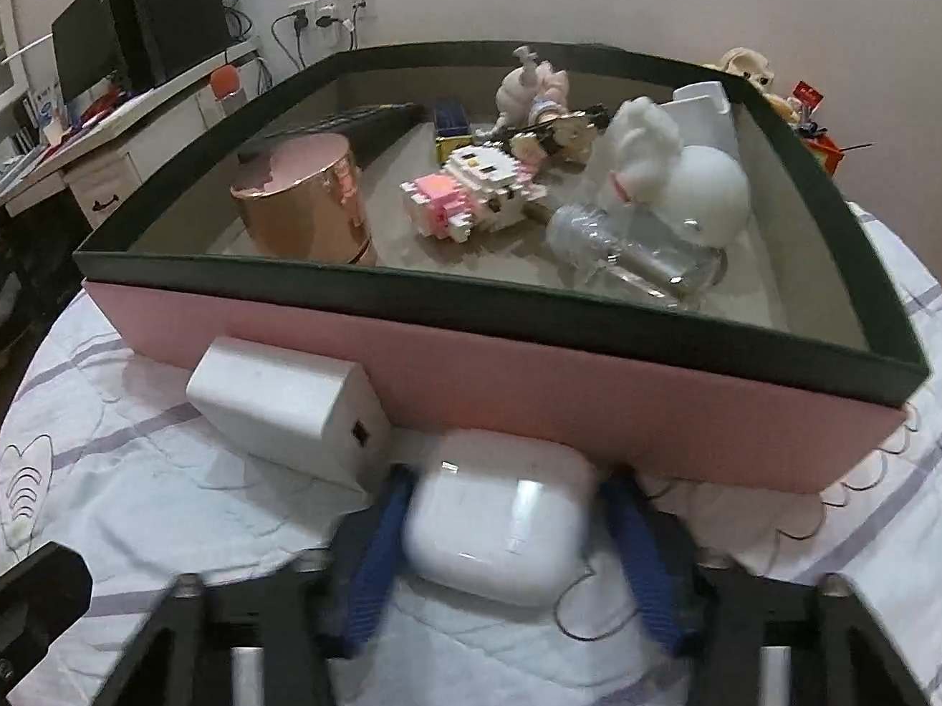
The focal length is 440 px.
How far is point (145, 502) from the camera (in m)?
0.109
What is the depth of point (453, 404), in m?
0.108
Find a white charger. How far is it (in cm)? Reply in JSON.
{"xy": [289, 405], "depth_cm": 9.4}
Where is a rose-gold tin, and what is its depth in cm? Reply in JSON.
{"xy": [302, 197], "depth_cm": 12.3}
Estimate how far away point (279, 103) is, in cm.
20.7
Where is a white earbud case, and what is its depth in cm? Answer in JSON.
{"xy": [503, 527], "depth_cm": 9.5}
